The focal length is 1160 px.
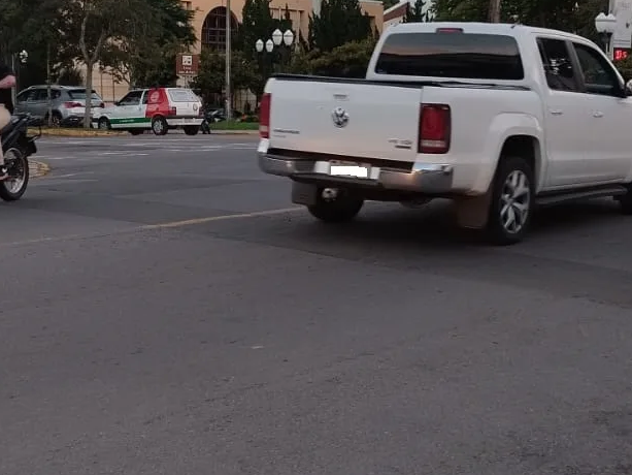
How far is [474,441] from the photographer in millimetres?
5242

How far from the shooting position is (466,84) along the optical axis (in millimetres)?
10518

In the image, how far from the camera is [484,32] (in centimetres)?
1093

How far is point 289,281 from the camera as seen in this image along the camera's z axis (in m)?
8.52

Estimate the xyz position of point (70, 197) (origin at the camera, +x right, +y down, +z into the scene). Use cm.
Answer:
(-283, -46, 1322)

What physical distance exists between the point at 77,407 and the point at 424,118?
4.84 m

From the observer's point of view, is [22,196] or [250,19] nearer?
[22,196]

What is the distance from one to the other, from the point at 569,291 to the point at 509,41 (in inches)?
123

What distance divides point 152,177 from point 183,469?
1156 cm

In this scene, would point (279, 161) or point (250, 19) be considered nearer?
point (279, 161)

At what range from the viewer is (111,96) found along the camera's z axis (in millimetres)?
59358

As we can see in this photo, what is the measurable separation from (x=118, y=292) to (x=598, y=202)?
769 cm

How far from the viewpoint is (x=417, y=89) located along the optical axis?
9517 millimetres

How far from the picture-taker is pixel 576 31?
47.3 metres

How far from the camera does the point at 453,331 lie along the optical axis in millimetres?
7180

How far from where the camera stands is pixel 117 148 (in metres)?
26.0

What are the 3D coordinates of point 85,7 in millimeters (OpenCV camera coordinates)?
(-7849, -7791, 38624)

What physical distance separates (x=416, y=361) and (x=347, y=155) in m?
3.73

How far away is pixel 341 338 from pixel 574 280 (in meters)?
2.79

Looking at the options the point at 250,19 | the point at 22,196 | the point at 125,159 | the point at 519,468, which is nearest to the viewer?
the point at 519,468

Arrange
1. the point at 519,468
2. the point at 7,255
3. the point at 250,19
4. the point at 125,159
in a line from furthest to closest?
the point at 250,19, the point at 125,159, the point at 7,255, the point at 519,468

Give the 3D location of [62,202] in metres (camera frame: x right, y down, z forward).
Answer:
(-2.81, -0.38, 12.68)

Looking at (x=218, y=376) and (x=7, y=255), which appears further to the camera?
(x=7, y=255)
